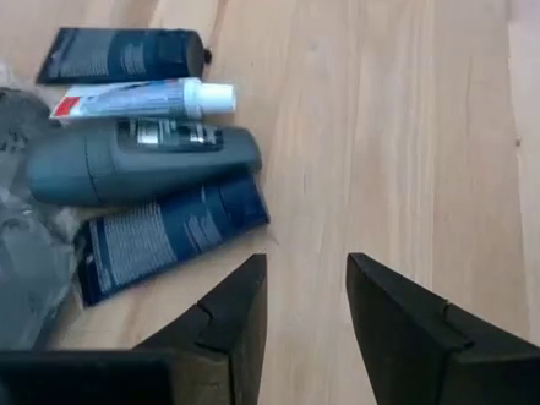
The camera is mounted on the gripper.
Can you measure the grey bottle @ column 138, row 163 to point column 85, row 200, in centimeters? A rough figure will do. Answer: That's roughly 3 cm.
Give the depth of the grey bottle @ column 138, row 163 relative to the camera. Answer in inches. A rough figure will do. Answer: 7 in from the camera.
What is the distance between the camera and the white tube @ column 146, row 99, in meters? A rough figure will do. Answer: Maybe 0.22 m.
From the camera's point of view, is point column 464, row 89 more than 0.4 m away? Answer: No.
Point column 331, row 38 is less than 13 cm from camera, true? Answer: No.
